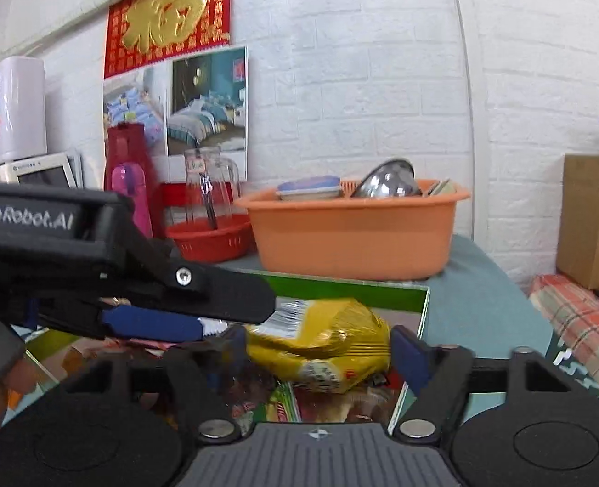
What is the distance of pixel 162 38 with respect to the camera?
635mm

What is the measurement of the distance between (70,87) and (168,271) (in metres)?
0.97

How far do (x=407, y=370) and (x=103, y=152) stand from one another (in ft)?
2.90

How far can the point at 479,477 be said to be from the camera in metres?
0.04

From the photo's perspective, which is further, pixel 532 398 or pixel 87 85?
pixel 87 85

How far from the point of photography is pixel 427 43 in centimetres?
54.5

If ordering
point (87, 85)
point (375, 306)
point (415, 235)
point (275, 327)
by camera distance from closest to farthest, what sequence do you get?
point (275, 327) → point (375, 306) → point (415, 235) → point (87, 85)

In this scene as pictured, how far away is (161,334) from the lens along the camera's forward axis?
0.17 m

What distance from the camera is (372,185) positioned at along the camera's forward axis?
1.337ft

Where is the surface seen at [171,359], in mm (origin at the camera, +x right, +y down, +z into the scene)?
(-34, 31, 83)

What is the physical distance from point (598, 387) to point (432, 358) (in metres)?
0.23

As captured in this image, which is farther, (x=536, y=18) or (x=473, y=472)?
(x=536, y=18)

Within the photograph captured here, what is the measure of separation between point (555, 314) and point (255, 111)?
68.0 cm

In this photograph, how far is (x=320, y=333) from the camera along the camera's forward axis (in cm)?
16.4

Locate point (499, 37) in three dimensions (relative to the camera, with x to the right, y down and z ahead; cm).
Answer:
(38.9, -41.3, 50.3)

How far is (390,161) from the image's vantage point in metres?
0.41

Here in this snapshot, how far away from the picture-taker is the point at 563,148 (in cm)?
53.0
